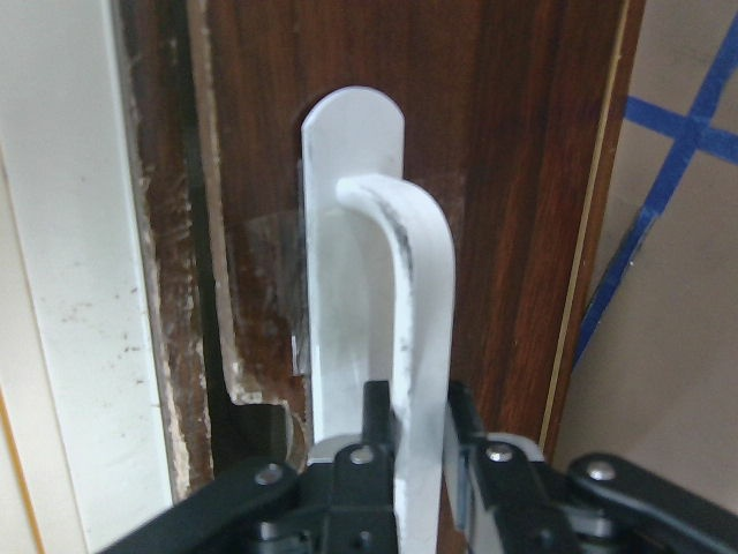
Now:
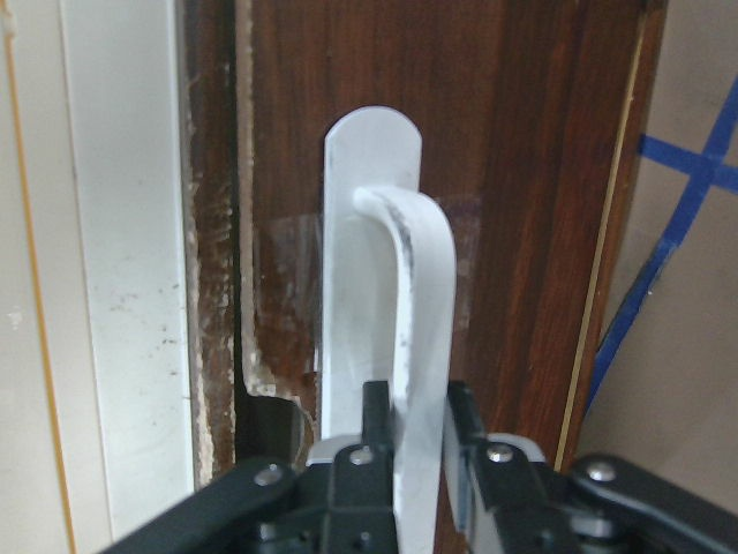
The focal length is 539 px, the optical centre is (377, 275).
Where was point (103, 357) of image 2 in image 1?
[58, 371]
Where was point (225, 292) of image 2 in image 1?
[189, 294]
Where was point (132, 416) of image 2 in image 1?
[97, 429]
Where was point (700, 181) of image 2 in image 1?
[685, 146]
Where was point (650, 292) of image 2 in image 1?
[632, 263]
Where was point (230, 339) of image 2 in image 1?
[198, 344]
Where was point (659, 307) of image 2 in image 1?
[645, 277]
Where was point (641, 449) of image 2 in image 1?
[626, 417]
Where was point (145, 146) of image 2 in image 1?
[85, 137]
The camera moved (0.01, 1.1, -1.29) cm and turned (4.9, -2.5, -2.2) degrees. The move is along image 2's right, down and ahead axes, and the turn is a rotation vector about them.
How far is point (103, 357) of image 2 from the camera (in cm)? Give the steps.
Match in image 1: (58, 371)
Lens distortion: small
With the camera's turn undone = (58, 371) rotated by (-4.9, 2.5, 2.2) degrees = (79, 404)
Parallax in y = 404 - 357 = 47 px
Pixels from centre = 404 - 275 = 129 px
Depth = (focal length · move down - pixels from centre · move ahead) / parallax = (539 · 1.1 - 129 · (-1.29)) / 47 = (592.9 - (-166.41)) / 47 = 759.31 / 47 = 16.2 cm
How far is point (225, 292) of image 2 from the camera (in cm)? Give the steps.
Match in image 1: (189, 294)
Lens distortion: small
With the camera's turn undone = (189, 294) rotated by (-4.9, 2.5, 2.2) degrees = (212, 333)
Parallax in y = 333 - 292 = 41 px
Pixels from centre = 333 - 275 = 58 px
Depth = (focal length · move down - pixels from centre · move ahead) / parallax = (539 · 1.1 - 58 · (-1.29)) / 41 = (592.9 - (-74.82)) / 41 = 667.72 / 41 = 16.3 cm
